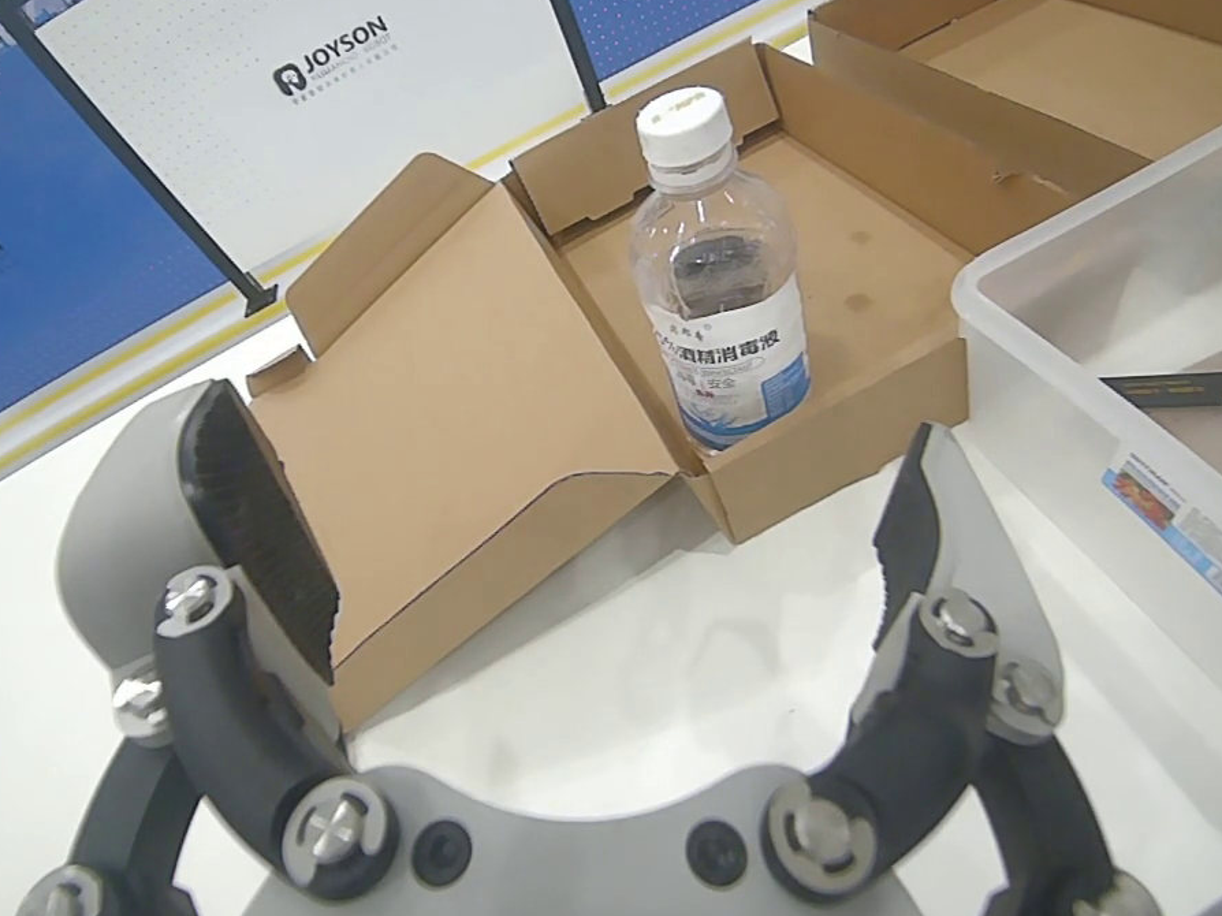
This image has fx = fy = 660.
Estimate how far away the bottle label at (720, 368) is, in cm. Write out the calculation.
True span ≈ 5.7 cm
Edge pixels: (672, 379), (806, 351)
Span in pixels = √((806 − 672)² + (379 − 351)²) = 137 px
Depth = focal length × true span ÷ span in pixels = 660 × 5.7 ÷ 137 = 27.5 cm
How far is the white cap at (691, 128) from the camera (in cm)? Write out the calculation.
True span ≈ 3.0 cm
Edge pixels: (641, 145), (729, 116)
Span in pixels = √((729 − 641)² + (145 − 116)²) = 93 px
Depth = focal length × true span ÷ span in pixels = 660 × 3.0 ÷ 93 = 21.3 cm
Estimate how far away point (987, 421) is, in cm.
28.7
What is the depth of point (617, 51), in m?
2.384
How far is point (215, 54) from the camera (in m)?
2.022
